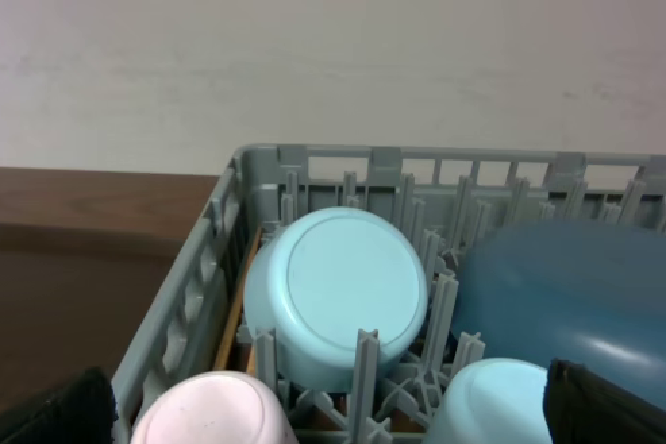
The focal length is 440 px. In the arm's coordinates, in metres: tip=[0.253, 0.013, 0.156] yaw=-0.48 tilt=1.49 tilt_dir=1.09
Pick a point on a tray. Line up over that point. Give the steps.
Tray: pixel (20, 298)
Where the gripper would land: below the image
Offset right in the image ≈ -0.261 m
Offset up in the image ≈ 0.236 m
Image right, in the arm's axes = (cos(yaw), sin(yaw)) = (cos(-0.48), sin(-0.48)) = (0.887, -0.462)
Image up, in the arm's axes = (-sin(yaw), cos(yaw)) = (0.462, 0.887)
Move = offset right × image right + offset up × image up = -0.261 × (0.887, -0.462) + 0.236 × (0.462, 0.887) = (-0.122, 0.330) m
Goal = tip + move = (0.253, 0.013) + (-0.122, 0.330) = (0.131, 0.343) m
Distance to move = √((-0.122)² + 0.330²) = 0.352 m
Lined up to begin with (within 0.02 m)? 0.352 ≥ 0.02, so no
